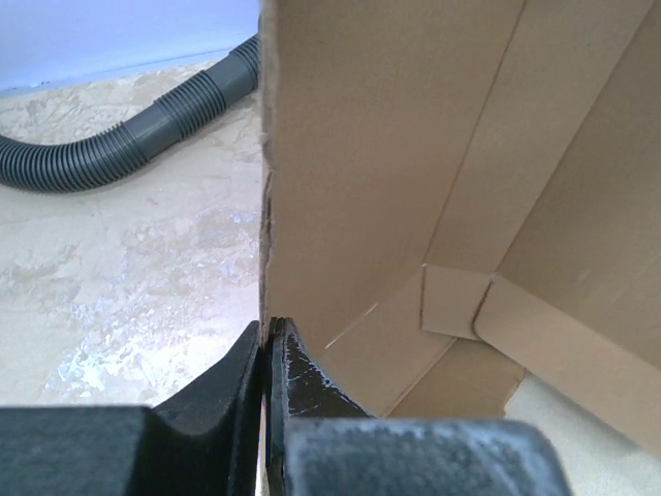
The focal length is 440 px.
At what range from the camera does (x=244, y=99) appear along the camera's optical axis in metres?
0.487

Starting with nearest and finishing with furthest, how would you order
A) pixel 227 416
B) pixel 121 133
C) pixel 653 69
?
pixel 227 416 → pixel 653 69 → pixel 121 133

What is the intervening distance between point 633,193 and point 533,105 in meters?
0.069

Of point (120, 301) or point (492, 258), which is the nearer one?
point (492, 258)

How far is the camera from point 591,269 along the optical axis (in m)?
0.276

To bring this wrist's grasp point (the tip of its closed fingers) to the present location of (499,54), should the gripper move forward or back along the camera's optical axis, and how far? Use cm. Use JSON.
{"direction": "forward", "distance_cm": 7.5}

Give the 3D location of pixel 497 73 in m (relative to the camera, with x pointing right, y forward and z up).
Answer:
(0.084, 0.232, 0.088)

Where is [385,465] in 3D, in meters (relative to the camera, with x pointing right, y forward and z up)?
(0.004, 0.032, -0.016)

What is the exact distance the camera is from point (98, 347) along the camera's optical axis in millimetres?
357

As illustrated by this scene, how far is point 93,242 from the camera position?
40.2cm

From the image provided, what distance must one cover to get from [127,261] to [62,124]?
0.202 m

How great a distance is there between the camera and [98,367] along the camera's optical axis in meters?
0.349

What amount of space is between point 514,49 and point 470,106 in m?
0.032

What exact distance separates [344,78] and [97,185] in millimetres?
360

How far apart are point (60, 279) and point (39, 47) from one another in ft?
0.961

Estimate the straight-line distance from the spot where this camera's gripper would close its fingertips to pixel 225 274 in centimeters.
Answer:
25.5

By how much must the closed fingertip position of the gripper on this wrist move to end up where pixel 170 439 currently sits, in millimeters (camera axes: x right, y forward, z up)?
(4, -105, 7)

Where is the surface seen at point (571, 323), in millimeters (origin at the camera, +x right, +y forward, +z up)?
(159, 305, -50)

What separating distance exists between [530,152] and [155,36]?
45.3 cm

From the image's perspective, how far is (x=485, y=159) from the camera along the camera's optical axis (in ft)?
0.865

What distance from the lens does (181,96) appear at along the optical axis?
429 mm

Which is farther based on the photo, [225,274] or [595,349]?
[225,274]

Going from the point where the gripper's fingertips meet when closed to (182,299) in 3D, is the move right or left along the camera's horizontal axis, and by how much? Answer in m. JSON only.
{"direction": "left", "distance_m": 0.111}

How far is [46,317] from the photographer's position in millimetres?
367

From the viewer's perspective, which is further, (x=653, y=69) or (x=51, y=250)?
(x=51, y=250)

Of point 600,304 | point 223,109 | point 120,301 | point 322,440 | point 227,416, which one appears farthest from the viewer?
point 223,109

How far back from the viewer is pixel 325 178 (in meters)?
0.170
